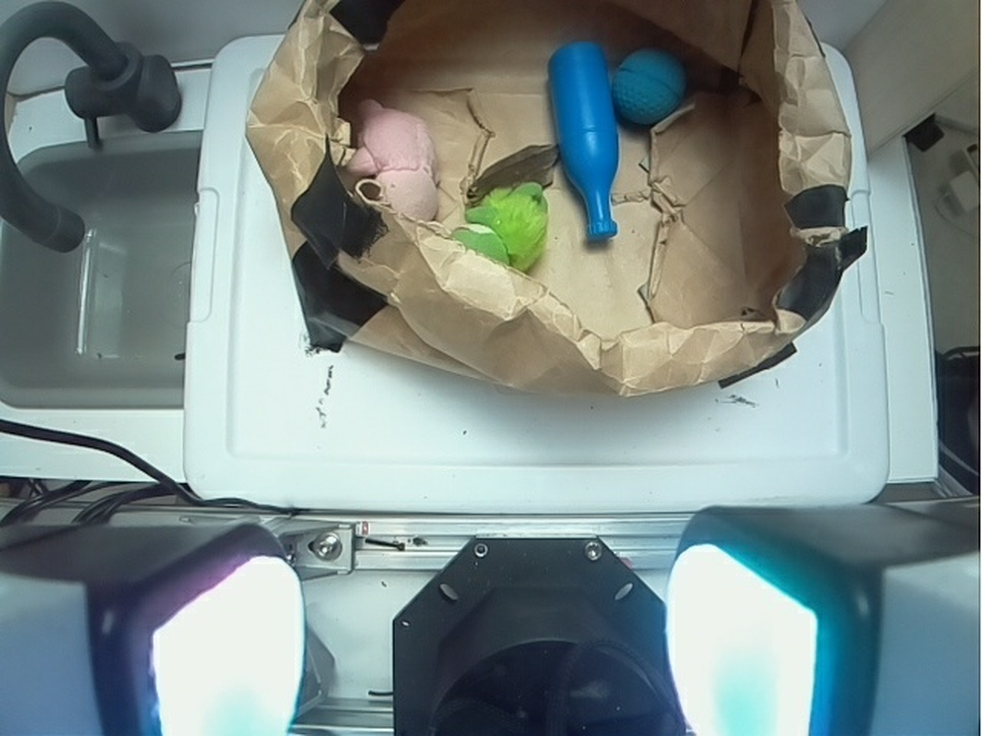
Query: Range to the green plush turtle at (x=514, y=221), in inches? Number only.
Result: 10.2
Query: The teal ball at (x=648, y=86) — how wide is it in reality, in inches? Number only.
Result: 1.6
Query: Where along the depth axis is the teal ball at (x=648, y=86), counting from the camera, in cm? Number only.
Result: 26.7
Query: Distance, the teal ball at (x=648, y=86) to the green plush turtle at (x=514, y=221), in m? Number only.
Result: 0.108
